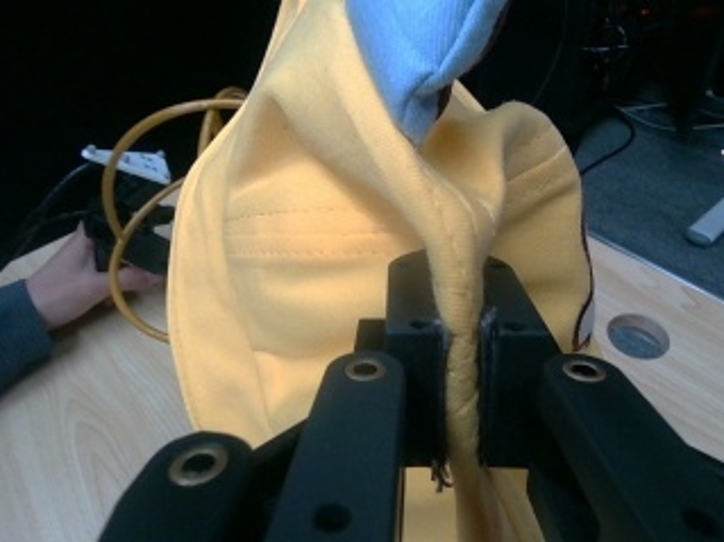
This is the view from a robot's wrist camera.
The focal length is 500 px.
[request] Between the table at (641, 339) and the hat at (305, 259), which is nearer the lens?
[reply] The hat
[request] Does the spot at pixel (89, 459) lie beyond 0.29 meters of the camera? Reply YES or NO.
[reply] YES
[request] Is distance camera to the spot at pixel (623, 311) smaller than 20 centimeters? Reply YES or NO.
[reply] NO
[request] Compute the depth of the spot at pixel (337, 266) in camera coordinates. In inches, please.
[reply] 5.0 inches
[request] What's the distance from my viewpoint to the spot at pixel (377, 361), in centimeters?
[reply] 7.4 centimeters
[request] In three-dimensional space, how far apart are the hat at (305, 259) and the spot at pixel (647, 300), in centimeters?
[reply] 41.0 centimeters
